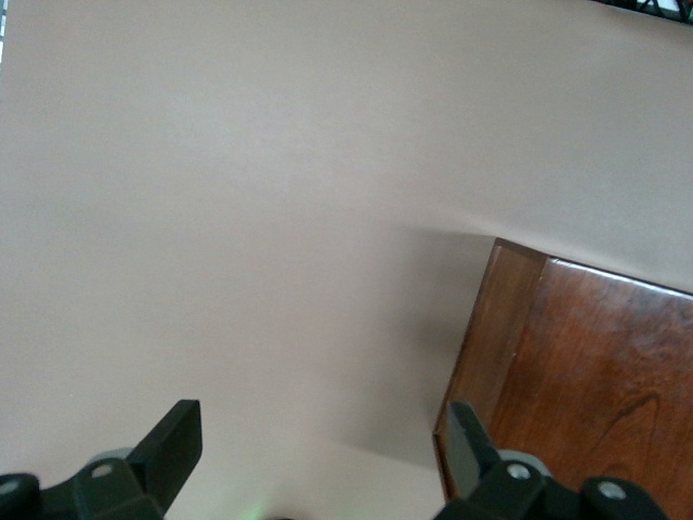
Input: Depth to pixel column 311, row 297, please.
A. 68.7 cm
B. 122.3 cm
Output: A
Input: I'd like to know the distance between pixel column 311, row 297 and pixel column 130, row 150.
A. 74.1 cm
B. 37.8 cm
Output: B
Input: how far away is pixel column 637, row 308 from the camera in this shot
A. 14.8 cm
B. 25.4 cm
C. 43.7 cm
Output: C
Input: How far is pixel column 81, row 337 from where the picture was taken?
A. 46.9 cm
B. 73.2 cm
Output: B
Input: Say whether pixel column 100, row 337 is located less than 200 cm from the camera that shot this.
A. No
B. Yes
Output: B
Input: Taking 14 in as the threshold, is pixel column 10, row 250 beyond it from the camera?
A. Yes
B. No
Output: A
